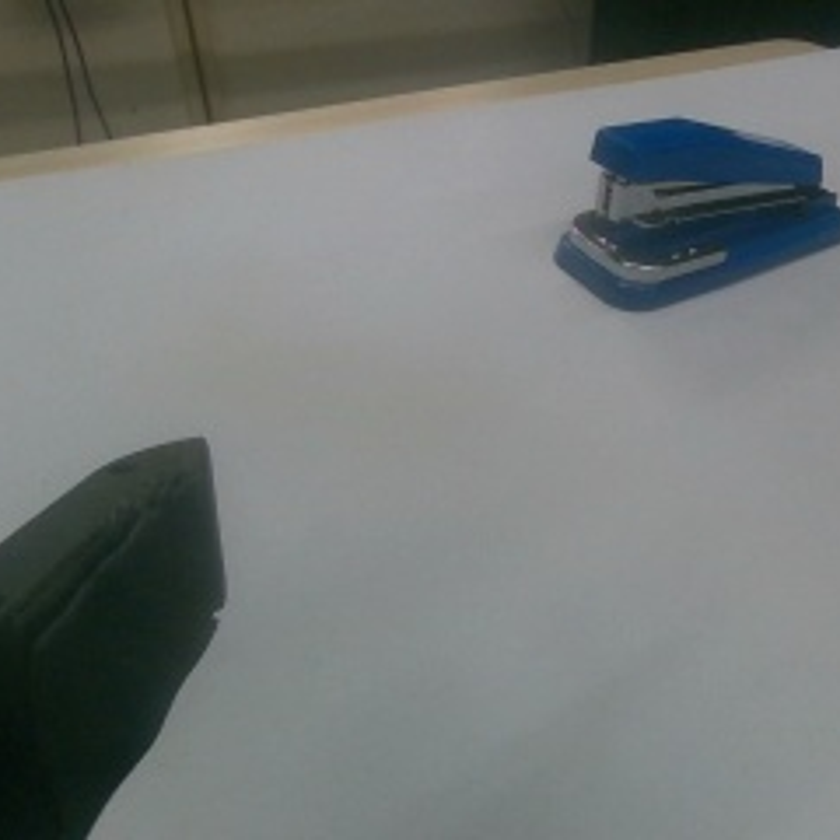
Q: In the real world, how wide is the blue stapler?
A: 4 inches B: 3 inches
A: B: 3 inches
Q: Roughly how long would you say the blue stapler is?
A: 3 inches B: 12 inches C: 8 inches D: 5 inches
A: D: 5 inches
